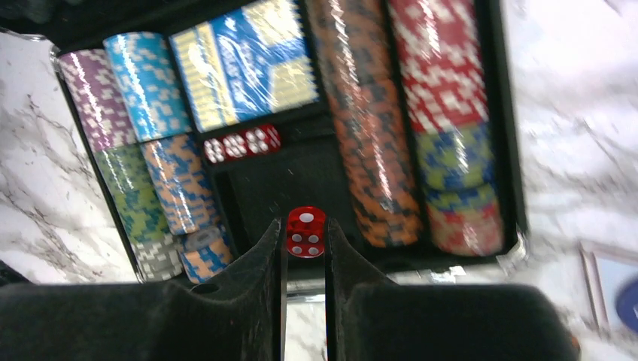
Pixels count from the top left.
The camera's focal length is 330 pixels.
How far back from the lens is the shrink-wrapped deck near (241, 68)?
20.9 centimetres
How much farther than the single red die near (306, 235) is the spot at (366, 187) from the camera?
5.8 centimetres
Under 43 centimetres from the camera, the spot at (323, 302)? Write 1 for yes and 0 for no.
1
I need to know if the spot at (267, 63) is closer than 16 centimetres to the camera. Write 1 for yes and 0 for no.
0
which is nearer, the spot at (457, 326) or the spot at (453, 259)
The spot at (457, 326)
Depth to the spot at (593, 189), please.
19.8 centimetres
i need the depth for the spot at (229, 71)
21.1 centimetres
